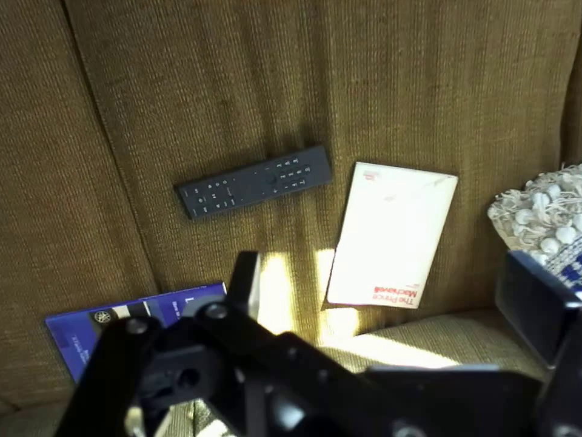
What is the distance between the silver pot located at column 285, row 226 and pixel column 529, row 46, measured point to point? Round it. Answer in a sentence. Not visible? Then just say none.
none
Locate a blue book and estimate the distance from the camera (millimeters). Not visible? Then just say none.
column 91, row 325, 565mm
